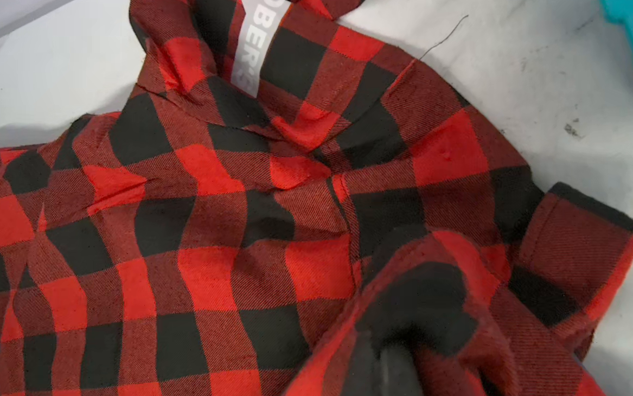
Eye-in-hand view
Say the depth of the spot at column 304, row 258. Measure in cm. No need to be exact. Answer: 23
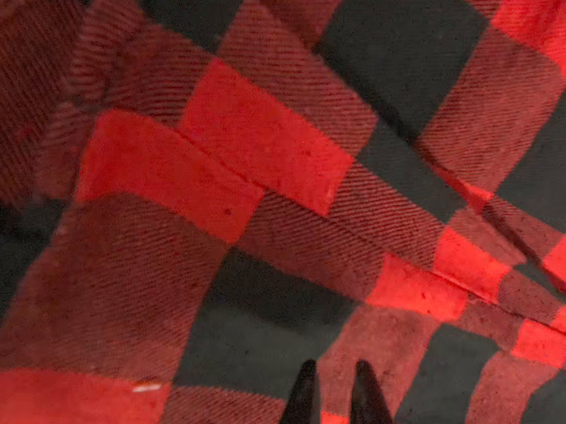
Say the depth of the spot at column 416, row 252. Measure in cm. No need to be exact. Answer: 11
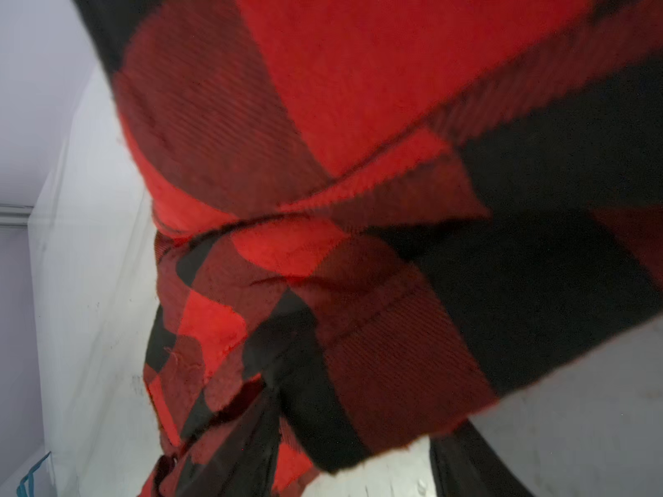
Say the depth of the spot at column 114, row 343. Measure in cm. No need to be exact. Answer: 29
